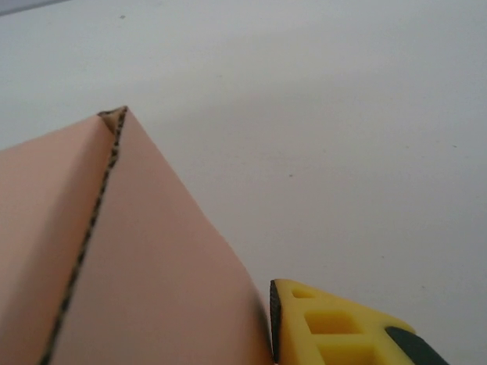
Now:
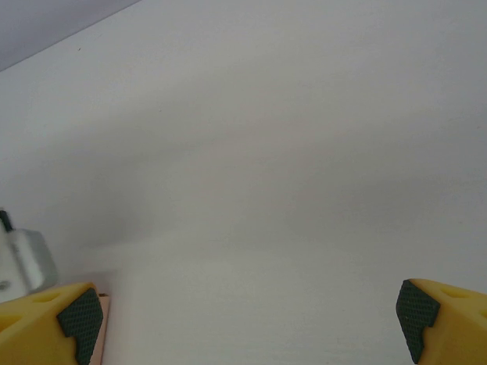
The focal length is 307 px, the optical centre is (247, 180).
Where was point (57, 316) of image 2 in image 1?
on the gripper
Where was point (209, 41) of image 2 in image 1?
[379, 63]
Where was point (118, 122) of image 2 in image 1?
[195, 172]
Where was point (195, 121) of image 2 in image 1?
[371, 223]
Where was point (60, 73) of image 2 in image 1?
[84, 51]
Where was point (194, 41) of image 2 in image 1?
[346, 56]
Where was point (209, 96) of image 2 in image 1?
[396, 177]
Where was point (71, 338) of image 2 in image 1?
on the gripper
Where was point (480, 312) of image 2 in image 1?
on the gripper
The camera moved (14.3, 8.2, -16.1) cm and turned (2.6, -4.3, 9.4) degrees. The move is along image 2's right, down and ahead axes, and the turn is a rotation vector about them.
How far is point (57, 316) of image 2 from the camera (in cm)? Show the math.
Match in image 1: it moves with the camera, so can't triangulate
Depth ≈ 7.4 cm
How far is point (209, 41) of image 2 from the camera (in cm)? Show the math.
Match in image 1: (379, 63)
Lens distortion: small
Corrected for the turn = (379, 63) rotated by (-2.6, 4.3, -9.4) degrees = (384, 53)
Disparity in x = 384 − 209 = 175 px
Pixels from centre = 384 − 247 = 137 px
Depth = (focal length × move right − pixels from centre × move ahead) / disparity = (307 × 14.3 − 137 × (-16.1)) / 175 = (4390.1 − (-2205.7)) / 175 = 6595.8 / 175 = 37.7 cm
